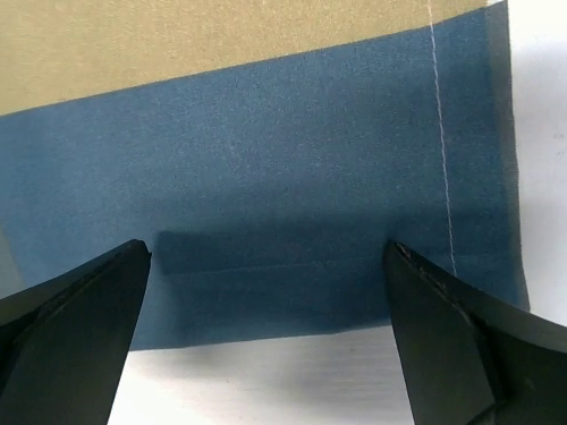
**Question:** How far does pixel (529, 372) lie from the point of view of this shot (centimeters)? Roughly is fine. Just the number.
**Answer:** 6

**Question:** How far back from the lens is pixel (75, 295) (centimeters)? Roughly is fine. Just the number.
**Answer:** 10

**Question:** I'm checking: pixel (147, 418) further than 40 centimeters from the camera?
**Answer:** No

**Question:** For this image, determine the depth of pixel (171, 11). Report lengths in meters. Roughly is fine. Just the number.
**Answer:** 0.14

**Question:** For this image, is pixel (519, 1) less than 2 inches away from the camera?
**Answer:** No

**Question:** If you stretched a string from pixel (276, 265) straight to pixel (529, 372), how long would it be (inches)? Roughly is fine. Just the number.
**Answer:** 4

